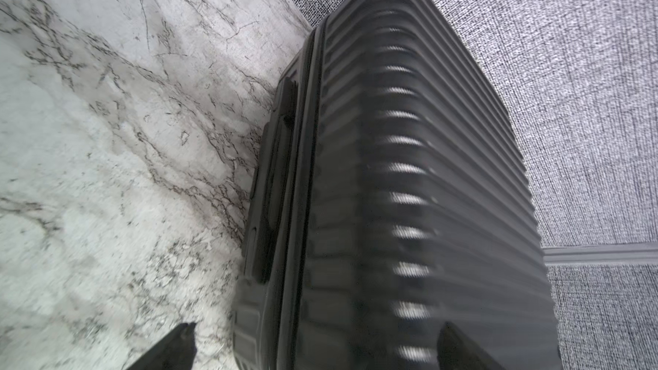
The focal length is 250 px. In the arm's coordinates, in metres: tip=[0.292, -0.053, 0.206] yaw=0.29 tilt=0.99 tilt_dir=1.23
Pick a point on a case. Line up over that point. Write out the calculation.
Case: pixel (390, 198)
Spot straight below the gripper: (174, 295)
Error right in the image ≈ 0.046 m
Error up in the image ≈ 0.056 m
Image right, in the arm's axes = (cos(yaw), sin(yaw)) = (cos(0.29), sin(0.29)) = (0.958, 0.286)
Image up, in the arm's axes = (-sin(yaw), cos(yaw)) = (-0.286, 0.958)
Move = error right × image right + error up × image up = 0.046 × (0.958, 0.286) + 0.056 × (-0.286, 0.958) = (0.028, 0.067) m
Target = tip + move = (0.292, -0.053) + (0.028, 0.067) = (0.320, 0.014) m
Length of the move = √(0.028² + 0.067²) = 0.073 m
Lined up to begin with (within 0.02 m)? 0.073 ≥ 0.02, so no
